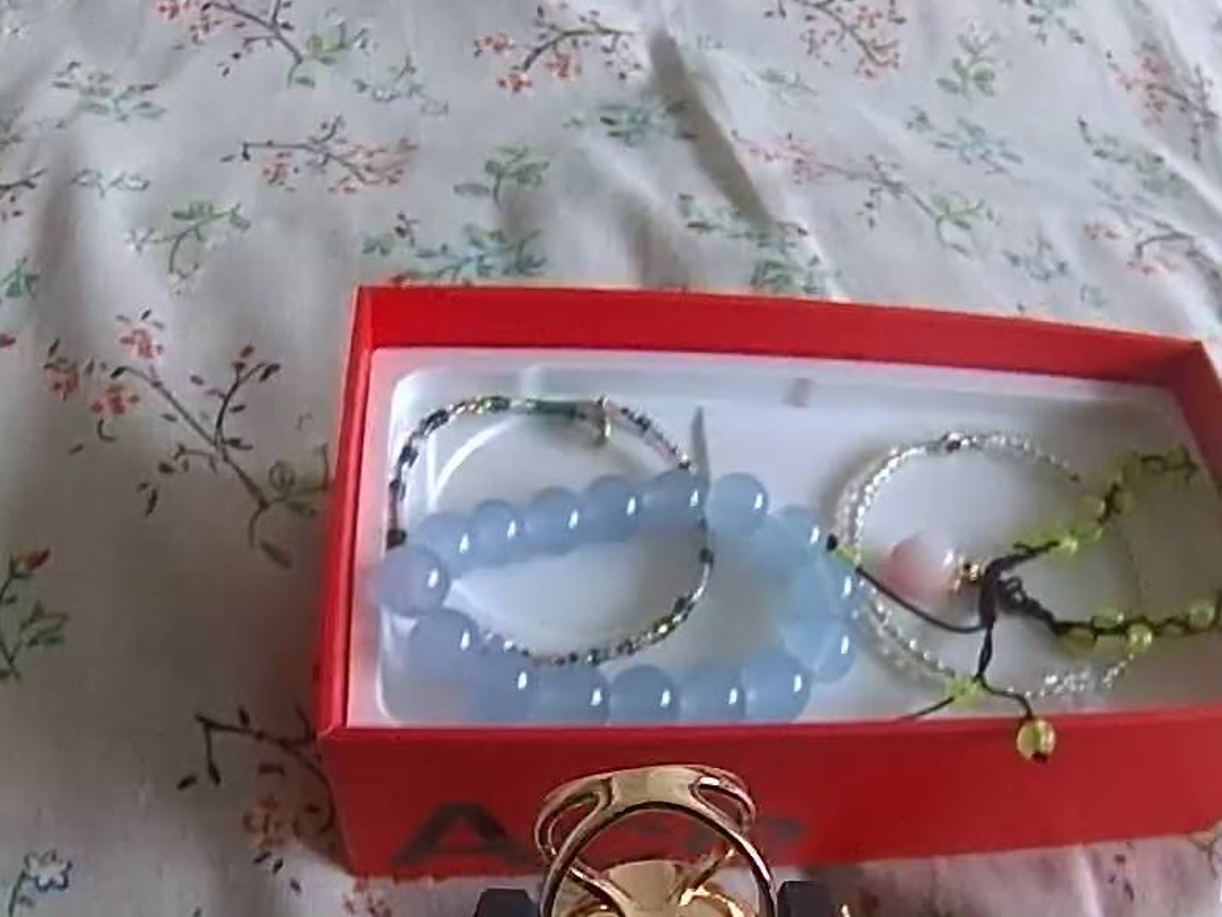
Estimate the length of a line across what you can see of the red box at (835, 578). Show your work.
Real size ≈ 10.7 cm
Edge pixels: (835, 303), (835, 861)
Size in pixels = 861 - 303 = 558 px
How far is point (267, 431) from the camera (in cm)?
24.6
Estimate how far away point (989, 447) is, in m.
0.231
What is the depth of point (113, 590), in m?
0.213
